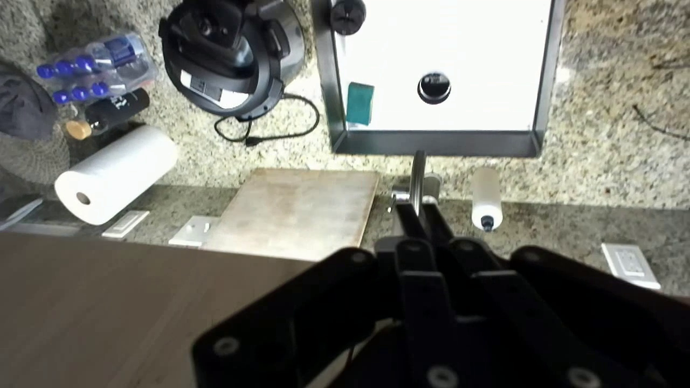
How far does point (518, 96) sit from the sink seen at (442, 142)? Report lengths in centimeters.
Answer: 22.0 cm.
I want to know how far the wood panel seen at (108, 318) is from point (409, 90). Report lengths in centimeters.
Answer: 89.4 cm.
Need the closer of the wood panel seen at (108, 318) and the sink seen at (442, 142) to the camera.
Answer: The wood panel.
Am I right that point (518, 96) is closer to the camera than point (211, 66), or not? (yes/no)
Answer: No.
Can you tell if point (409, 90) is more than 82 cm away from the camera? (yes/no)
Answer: Yes.
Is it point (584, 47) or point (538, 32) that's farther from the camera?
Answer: Point (538, 32).
